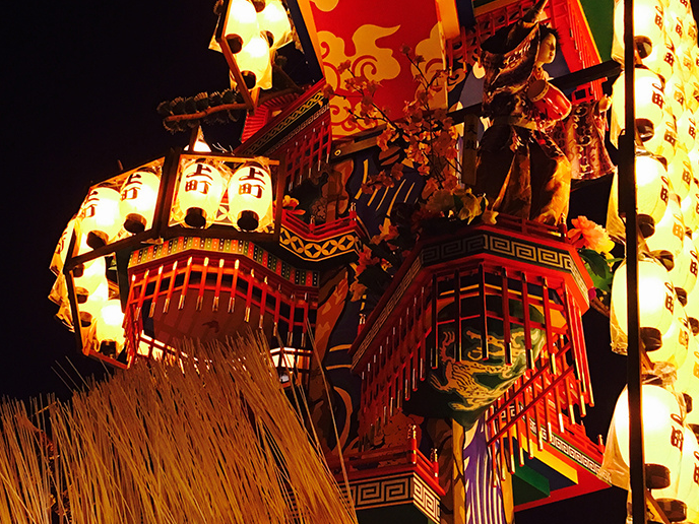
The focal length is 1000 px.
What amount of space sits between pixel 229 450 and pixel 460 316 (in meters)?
1.55

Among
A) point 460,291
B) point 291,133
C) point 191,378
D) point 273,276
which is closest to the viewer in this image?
point 191,378

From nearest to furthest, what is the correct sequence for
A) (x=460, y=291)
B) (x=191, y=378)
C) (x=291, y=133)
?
(x=191, y=378), (x=460, y=291), (x=291, y=133)

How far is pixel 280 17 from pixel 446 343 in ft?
9.81

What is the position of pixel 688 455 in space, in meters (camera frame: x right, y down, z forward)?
(1.20, 0.68, 3.62)

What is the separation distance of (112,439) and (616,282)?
6.87 ft

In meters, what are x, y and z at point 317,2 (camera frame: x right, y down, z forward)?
(-0.21, -1.68, 6.45)

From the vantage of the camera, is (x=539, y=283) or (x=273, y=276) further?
(x=273, y=276)

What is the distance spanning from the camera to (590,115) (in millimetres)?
6268

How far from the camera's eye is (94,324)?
6.55m

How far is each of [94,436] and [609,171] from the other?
12.0 feet

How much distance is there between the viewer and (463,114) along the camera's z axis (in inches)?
236

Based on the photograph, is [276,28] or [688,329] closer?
[688,329]

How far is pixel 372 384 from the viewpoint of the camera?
16.8ft

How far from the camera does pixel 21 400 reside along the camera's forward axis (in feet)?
12.6

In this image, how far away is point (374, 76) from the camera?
655 centimetres

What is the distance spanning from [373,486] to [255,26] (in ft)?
10.4

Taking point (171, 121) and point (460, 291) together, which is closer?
point (460, 291)

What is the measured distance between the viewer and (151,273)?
19.7 ft

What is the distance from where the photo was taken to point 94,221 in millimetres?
5825

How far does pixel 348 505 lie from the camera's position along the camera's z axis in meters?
3.49

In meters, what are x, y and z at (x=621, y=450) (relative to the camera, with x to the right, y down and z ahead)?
(0.96, 0.67, 3.63)

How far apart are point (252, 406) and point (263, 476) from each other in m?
0.28
